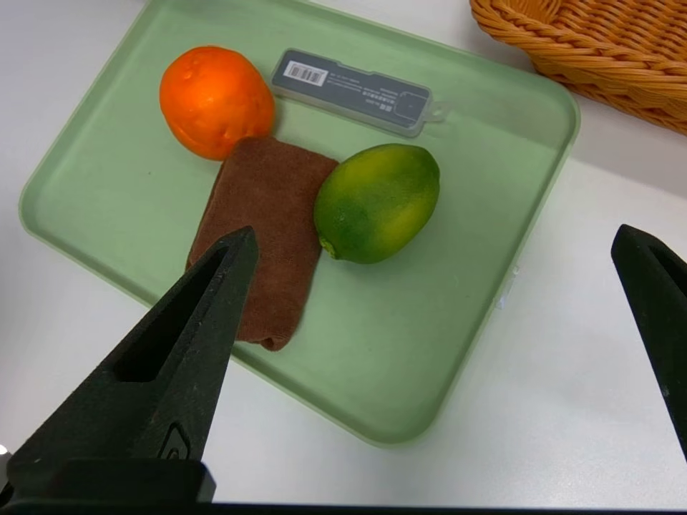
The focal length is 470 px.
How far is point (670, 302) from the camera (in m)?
0.09
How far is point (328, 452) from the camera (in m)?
0.29
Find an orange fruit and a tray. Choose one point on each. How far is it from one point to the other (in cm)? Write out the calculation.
Orange fruit: pixel (215, 95), depth ~ 29.9 cm
Tray: pixel (368, 363), depth ~ 30.4 cm
Difference across the image ~ 20.0 cm
Depth difference = 30.4 - 29.9 = 0.5 cm
Straight-line distance = sqrt(difference across the image**2 + depth difference**2) = sqrt(20.0**2 + 0.5**2) = 20.0 cm
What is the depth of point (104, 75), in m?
0.40
